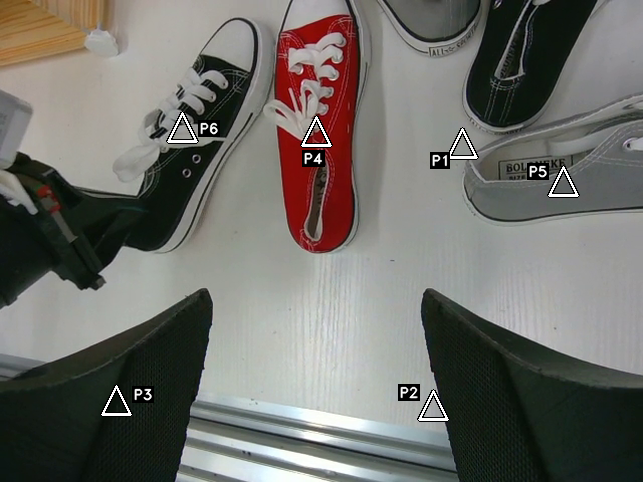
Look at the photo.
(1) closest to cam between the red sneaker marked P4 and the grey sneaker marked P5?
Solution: The grey sneaker.
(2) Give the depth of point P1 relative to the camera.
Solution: 32.9 cm.
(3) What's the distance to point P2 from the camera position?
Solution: 32.9 cm.
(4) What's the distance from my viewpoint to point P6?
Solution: 36.3 cm.
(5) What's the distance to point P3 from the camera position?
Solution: 7.9 cm.
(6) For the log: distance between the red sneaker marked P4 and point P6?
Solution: 13.4 cm.
